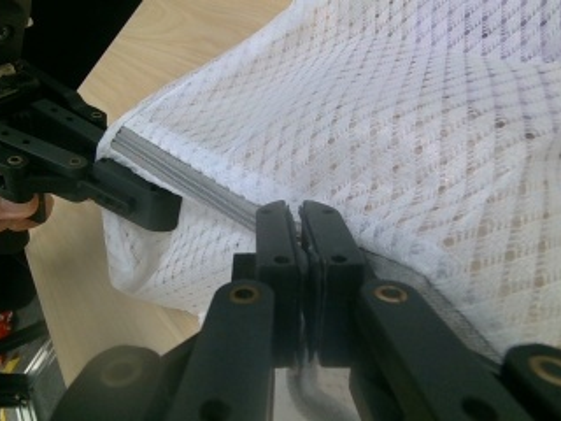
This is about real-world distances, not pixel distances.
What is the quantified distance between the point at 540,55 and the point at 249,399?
0.167 metres

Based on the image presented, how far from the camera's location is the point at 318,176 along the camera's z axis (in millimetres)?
119

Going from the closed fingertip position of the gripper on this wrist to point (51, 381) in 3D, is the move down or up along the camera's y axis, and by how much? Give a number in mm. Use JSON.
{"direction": "down", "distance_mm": 594}

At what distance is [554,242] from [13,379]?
170.7cm

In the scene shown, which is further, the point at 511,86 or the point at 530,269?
the point at 511,86

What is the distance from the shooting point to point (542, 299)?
0.091 m

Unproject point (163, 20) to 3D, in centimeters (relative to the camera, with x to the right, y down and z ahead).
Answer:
(-11.6, -18.9, 37.1)

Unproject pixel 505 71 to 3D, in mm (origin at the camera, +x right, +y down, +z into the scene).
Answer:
(87, -54, 151)

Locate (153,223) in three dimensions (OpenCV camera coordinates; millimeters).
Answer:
(-50, 5, 148)

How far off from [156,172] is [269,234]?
0.073 metres

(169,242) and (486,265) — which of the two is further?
(169,242)

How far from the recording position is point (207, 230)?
0.487ft

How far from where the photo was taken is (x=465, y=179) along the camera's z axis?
10.4 cm

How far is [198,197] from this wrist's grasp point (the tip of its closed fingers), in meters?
0.036

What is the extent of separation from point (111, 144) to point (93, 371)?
108 mm

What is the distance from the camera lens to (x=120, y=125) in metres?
0.143

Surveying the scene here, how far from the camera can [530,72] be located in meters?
0.146

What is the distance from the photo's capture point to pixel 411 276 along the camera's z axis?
91mm

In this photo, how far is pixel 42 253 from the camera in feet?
1.062

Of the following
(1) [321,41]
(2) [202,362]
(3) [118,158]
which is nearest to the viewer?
(2) [202,362]

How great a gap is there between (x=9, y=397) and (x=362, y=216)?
1.654 meters

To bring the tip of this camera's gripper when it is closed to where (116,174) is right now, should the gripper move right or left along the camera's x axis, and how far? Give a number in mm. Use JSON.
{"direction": "left", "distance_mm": 65}

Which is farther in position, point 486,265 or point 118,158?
point 118,158

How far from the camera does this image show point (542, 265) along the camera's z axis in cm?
9.4

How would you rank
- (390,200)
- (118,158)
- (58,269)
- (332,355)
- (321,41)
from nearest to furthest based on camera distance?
1. (332,355)
2. (390,200)
3. (118,158)
4. (321,41)
5. (58,269)

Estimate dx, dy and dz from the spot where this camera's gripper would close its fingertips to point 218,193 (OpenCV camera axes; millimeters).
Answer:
(-24, -12, 13)

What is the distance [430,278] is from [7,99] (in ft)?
0.548
